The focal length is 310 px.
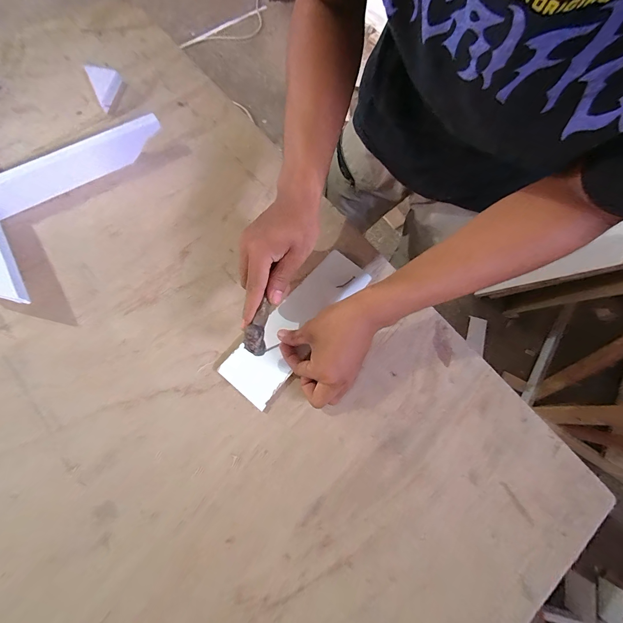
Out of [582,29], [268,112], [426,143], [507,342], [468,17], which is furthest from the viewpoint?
[268,112]

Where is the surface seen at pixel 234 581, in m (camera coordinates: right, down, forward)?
(-0.083, 0.291, 0.330)

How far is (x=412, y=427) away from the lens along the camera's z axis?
389mm

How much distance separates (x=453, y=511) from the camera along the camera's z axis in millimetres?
357

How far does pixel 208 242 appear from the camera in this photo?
1.528 ft

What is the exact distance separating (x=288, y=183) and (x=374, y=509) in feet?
1.279

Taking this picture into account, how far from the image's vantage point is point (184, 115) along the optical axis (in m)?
0.545

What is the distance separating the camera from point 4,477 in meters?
0.352

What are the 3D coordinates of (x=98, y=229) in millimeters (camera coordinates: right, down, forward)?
(-325, -125, 466)

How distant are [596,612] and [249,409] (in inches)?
48.25

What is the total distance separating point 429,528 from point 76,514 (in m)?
0.400

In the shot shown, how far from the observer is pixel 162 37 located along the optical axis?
0.591m

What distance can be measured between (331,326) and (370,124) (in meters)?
0.349

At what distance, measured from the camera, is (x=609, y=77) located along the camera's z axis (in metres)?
0.203

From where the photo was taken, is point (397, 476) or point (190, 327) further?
point (190, 327)

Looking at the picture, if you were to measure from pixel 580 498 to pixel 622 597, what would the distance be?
994 millimetres

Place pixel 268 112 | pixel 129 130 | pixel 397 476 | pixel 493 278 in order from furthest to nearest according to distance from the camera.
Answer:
pixel 268 112, pixel 129 130, pixel 397 476, pixel 493 278

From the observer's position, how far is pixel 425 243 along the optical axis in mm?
583

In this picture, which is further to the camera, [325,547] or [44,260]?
[44,260]

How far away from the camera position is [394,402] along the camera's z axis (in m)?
0.398

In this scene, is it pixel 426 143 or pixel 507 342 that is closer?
pixel 426 143

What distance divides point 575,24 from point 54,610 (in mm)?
650

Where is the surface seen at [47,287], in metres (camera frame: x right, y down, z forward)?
(-0.379, -0.035, 0.440)
